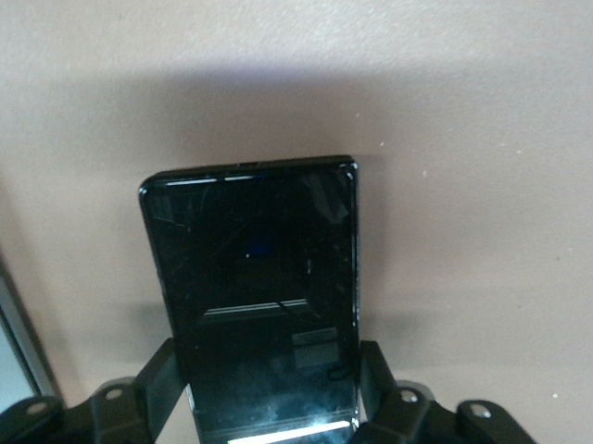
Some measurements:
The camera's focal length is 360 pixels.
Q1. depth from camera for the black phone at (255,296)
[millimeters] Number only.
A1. 129

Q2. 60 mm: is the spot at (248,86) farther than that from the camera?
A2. Yes

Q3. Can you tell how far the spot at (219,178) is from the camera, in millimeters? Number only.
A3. 114

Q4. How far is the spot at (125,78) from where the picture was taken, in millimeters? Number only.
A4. 118

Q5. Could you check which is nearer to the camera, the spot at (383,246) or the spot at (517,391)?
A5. spot at (383,246)

